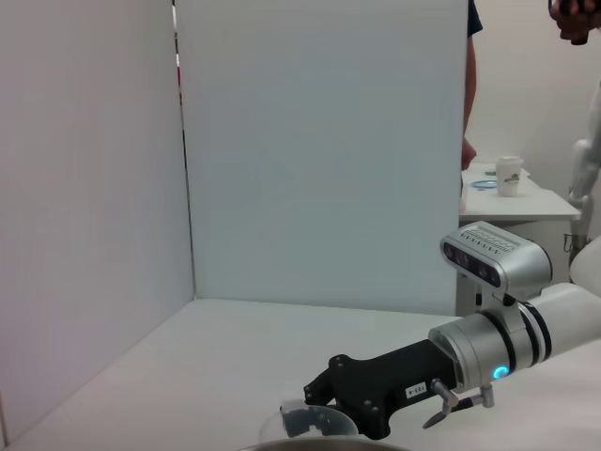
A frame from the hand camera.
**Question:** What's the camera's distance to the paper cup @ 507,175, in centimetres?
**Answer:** around 181.2 centimetres

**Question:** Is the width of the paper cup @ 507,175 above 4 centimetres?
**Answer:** yes

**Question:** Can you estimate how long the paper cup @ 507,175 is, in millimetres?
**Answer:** around 127 millimetres

